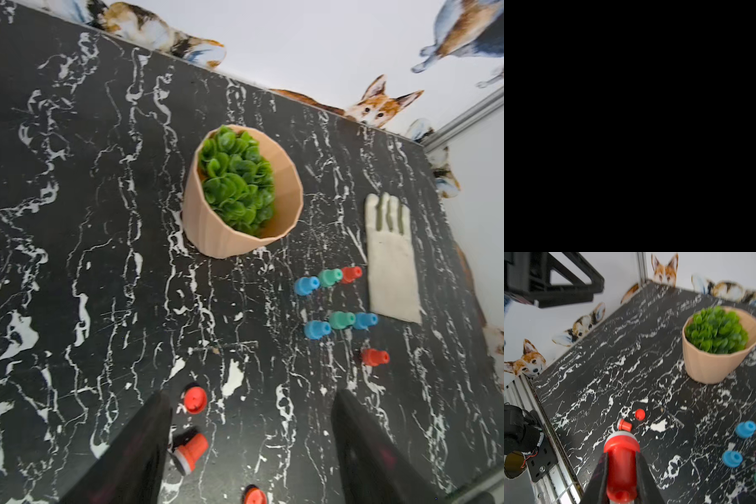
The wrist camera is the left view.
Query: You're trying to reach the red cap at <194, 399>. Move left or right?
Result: left
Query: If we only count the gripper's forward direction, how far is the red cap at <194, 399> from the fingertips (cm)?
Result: about 15.6 cm
